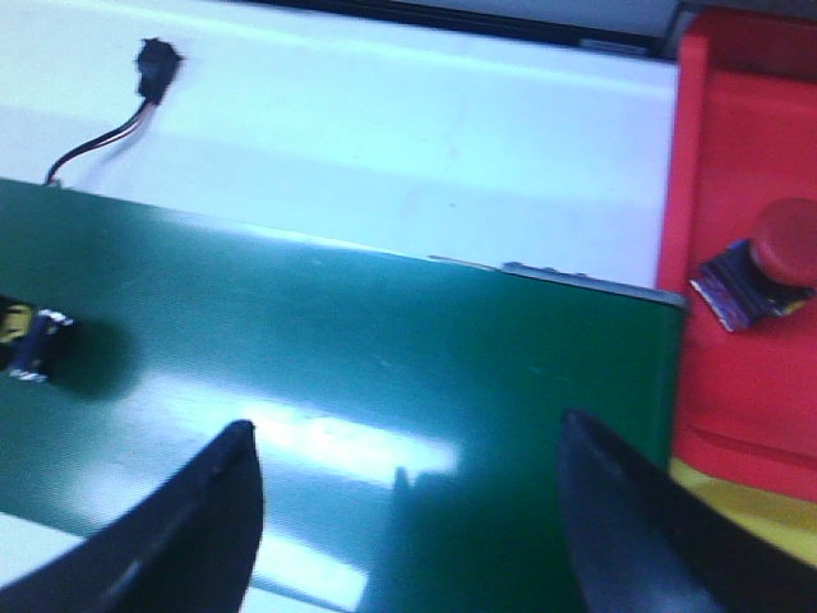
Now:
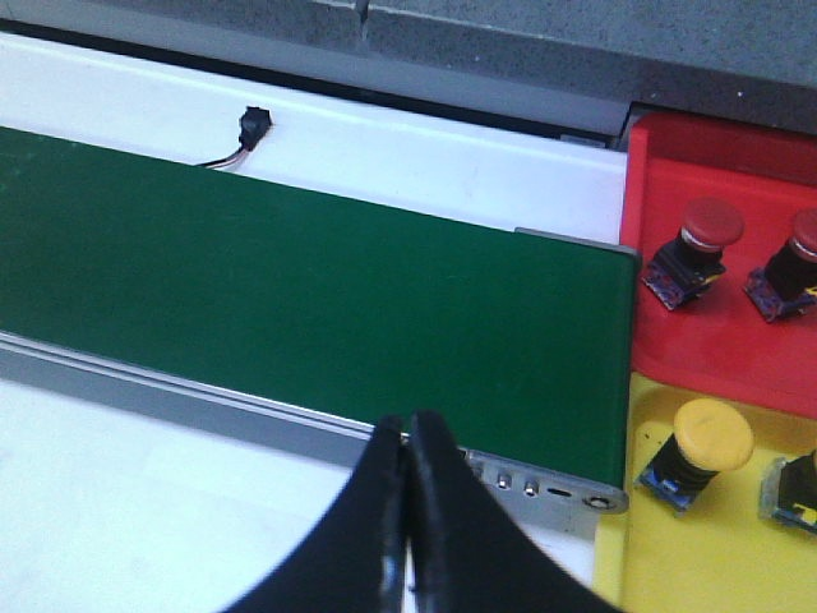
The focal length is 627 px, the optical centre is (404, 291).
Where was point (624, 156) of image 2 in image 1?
[673, 71]
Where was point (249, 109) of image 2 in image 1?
[146, 43]
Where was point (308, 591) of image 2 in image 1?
on the gripper
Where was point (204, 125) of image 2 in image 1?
[93, 69]
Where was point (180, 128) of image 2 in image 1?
[63, 76]
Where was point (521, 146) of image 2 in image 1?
[526, 65]
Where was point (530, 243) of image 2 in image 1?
[527, 292]
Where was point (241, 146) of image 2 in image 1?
[144, 100]
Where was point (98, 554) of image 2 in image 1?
out of view
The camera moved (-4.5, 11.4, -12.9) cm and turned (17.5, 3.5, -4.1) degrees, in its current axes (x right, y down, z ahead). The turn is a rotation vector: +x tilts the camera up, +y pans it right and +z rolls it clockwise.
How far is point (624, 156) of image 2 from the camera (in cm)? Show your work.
In image 1: (673, 71)
Lens distortion: small
Corrected for the turn = (673, 71) rotated by (-17.5, -3.5, 4.1) degrees = (623, 290)
Shift in y = 290 - 156 = 134 px
Pixels from centre = 290 - 291 = -1 px
Depth = (focal length * move down - pixels from centre * move ahead) / shift = (627 * 11.4 - (-1) * (-12.9)) / 134 = (7147.8 - 12.9) / 134 = 7134.9 / 134 = 53.2 cm
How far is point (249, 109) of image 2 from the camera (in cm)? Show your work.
In image 1: (146, 43)
Lens distortion: small
Corrected for the turn = (146, 43) rotated by (-17.5, -3.5, 4.1) degrees = (132, 225)
Shift in x = 132 - 249 = -117 px
Pixels from centre = 132 - 404 = -272 px
Depth = (focal length * move right - pixels from centre * move ahead) / shift = (627 * (-4.5) - (-272) * (-12.9)) / (-117) = (-2821.5 - 3508.8) / (-117) = -6330.3 / (-117) = 54.1 cm
